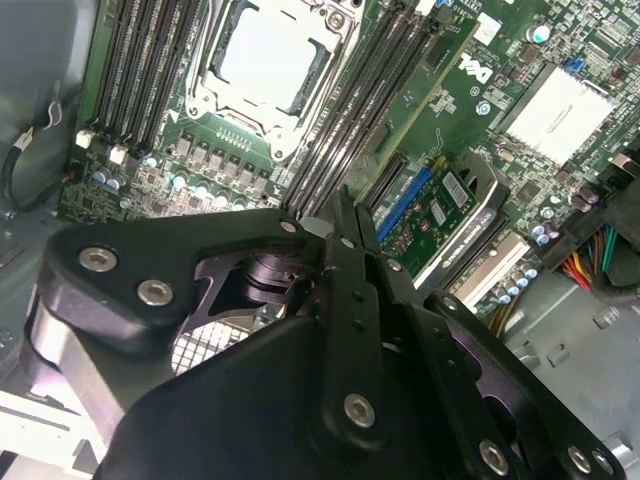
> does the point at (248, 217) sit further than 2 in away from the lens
yes
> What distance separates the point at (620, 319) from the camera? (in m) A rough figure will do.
about 0.23 m
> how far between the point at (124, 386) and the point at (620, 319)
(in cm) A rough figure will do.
about 26 cm
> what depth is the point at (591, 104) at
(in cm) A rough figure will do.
about 22 cm
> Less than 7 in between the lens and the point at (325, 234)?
yes
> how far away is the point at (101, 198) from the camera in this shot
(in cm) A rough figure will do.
about 27 cm
